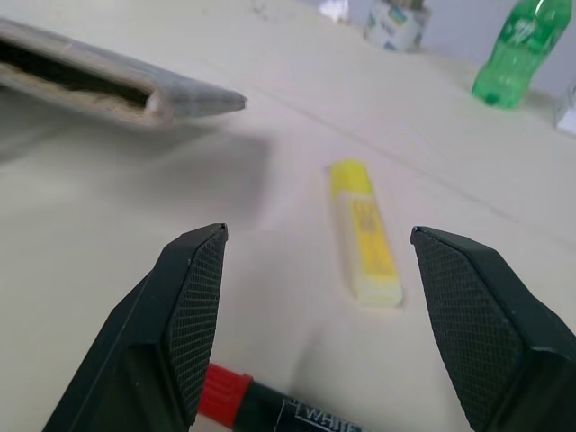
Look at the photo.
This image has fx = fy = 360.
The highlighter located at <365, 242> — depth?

Somewhere near 0.194 m.

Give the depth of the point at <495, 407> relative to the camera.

The camera is 0.062 m from the point at <495, 407>.

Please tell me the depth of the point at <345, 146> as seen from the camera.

Roughly 0.299 m from the viewpoint.

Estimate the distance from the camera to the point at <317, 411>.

Roughly 0.125 m from the viewpoint.

